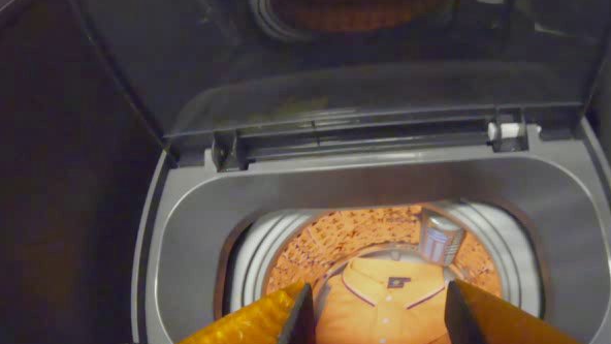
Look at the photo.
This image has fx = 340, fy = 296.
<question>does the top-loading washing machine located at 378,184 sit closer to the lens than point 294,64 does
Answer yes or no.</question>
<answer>No</answer>
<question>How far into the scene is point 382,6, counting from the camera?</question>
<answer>17.3 centimeters</answer>
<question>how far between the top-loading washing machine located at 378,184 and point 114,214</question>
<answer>24.6 centimeters</answer>
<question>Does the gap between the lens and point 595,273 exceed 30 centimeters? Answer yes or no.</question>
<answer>No</answer>
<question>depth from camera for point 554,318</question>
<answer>19.0 centimeters</answer>
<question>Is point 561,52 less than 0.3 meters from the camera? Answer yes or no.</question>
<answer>Yes</answer>
